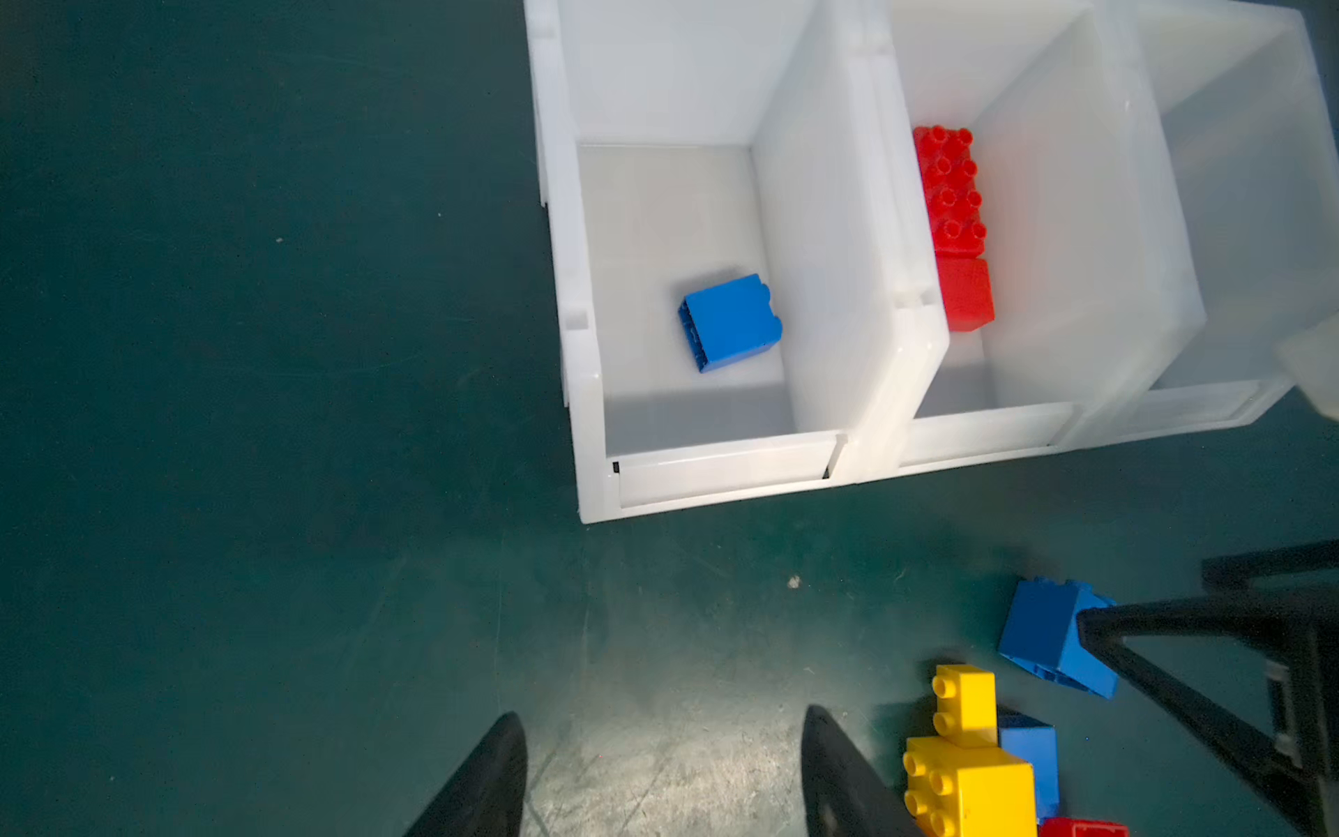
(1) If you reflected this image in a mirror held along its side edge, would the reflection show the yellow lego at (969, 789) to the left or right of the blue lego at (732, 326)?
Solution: Left.
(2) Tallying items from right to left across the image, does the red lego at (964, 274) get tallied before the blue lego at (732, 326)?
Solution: Yes.
